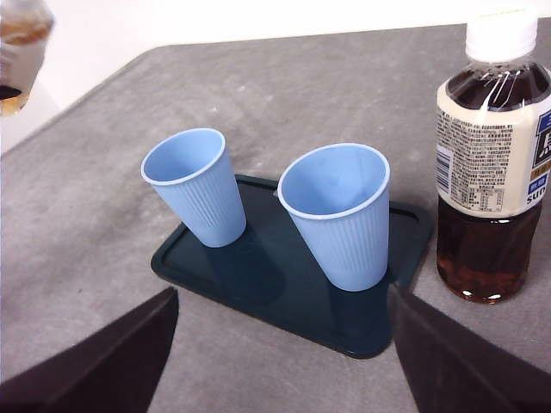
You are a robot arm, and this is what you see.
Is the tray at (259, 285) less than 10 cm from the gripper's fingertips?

no

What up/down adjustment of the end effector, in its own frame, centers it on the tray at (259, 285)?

13.0 cm down

